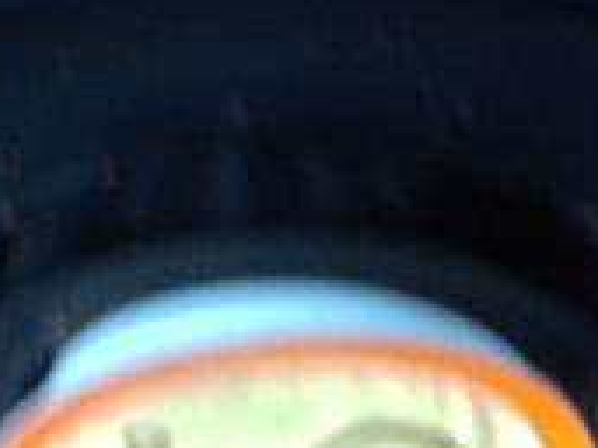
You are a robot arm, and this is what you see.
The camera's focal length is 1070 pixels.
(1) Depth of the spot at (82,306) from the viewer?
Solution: 0.080 metres
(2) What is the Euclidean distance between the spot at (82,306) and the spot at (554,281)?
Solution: 0.036 metres
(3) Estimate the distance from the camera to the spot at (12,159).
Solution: 0.076 metres
